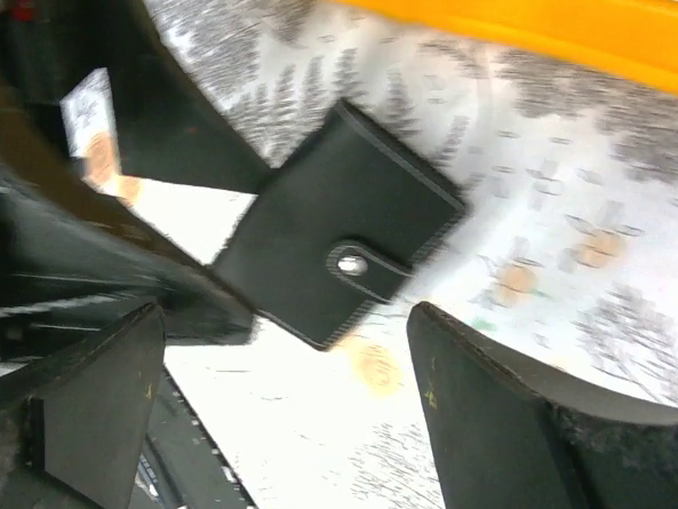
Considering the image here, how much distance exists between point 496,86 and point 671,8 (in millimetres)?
75

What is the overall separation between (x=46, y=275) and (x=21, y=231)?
0.050 ft

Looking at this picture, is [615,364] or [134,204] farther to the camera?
[134,204]

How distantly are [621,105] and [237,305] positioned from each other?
0.566ft

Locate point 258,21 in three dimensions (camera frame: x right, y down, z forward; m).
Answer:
(-0.048, -0.138, 0.288)

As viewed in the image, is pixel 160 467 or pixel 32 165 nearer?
pixel 32 165

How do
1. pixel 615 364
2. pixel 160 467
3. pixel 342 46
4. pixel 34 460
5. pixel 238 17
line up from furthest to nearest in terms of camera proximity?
pixel 160 467
pixel 238 17
pixel 342 46
pixel 615 364
pixel 34 460

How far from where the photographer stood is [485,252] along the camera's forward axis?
232mm

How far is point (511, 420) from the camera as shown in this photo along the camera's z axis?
0.085 meters

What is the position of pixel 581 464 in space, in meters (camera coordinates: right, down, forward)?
(0.030, 0.027, 0.065)

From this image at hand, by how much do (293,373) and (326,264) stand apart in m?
0.080

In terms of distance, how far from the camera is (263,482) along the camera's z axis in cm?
28.6

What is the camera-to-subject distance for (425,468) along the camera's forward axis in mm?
243

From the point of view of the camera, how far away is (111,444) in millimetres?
102

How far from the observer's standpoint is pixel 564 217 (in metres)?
0.218

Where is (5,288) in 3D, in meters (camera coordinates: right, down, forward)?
(-0.094, 0.010, 0.129)

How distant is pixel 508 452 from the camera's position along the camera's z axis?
0.086 metres

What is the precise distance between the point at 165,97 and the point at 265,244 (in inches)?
3.11

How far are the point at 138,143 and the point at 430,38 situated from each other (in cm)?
14.7

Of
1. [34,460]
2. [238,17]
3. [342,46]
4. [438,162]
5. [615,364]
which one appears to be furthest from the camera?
[238,17]

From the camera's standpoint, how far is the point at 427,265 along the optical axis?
24.4cm

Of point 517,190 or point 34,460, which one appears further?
point 517,190

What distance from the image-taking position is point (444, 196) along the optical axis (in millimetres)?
219
